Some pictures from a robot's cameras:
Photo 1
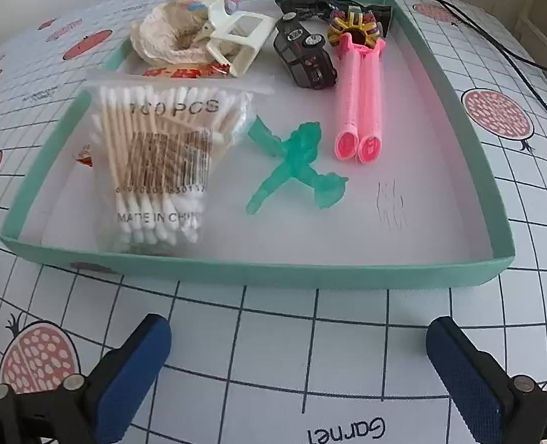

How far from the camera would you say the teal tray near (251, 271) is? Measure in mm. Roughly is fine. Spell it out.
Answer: one hundred seven millimetres
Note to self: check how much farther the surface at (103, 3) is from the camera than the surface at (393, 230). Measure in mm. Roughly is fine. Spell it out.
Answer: two hundred seventy-four millimetres
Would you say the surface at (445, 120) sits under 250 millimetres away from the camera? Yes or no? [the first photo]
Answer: yes
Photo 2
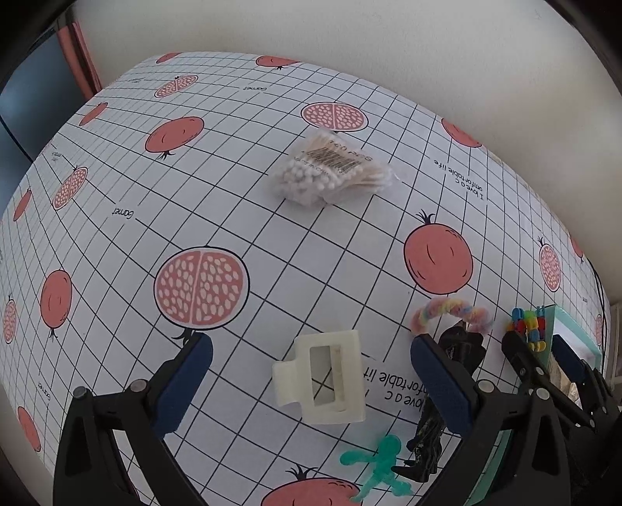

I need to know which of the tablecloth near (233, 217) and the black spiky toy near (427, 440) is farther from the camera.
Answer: the tablecloth
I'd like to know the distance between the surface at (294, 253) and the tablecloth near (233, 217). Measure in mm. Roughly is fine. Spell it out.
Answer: fifty-four millimetres
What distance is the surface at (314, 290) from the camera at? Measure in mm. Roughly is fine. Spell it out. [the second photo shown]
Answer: one hundred fifty-five millimetres
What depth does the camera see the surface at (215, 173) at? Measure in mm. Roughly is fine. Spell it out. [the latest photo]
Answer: one hundred eighty millimetres
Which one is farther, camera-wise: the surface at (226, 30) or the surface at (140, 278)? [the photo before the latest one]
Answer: the surface at (226, 30)
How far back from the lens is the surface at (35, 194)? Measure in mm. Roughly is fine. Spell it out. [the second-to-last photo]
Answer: one hundred thirty-nine millimetres
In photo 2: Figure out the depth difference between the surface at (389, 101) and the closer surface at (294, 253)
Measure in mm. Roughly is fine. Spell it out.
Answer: seventy-five millimetres
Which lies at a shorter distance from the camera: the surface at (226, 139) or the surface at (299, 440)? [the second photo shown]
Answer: the surface at (299, 440)
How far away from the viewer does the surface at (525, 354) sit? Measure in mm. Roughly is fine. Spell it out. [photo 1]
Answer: ninety-seven millimetres
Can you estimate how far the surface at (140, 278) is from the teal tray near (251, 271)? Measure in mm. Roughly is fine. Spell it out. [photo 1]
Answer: sixty millimetres
